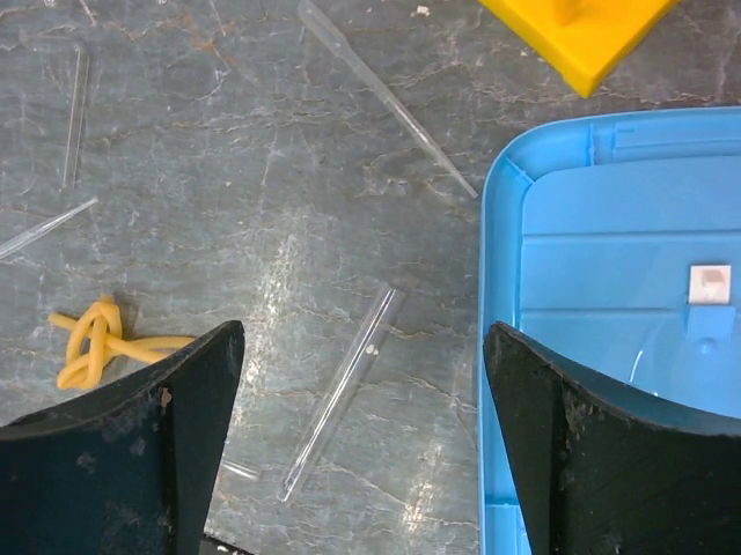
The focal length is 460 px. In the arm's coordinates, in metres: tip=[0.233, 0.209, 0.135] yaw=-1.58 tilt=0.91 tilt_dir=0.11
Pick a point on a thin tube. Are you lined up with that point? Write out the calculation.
Thin tube: pixel (368, 340)
Where the gripper would land if lowered straight down: (394, 311)
Error right in the picture ≈ -0.016 m
Error up in the picture ≈ -0.018 m
Picture right, in the arm's axes = (cos(yaw), sin(yaw)) = (cos(-1.58), sin(-1.58)) = (-0.009, -1.000)
Picture up, in the arm's axes = (-sin(yaw), cos(yaw)) = (1.000, -0.009)
Move = error right × picture right + error up × picture up = -0.016 × (-0.009, -1.000) + (-0.018) × (1.000, -0.009) = (-0.018, 0.016) m
Goal = tip + move = (0.233, 0.209) + (-0.018, 0.016) = (0.215, 0.225) m
Length of the move = √((-0.018)² + 0.016²) = 0.024 m
Lined up (within 0.02 m)? 0.024 ≥ 0.02, so no
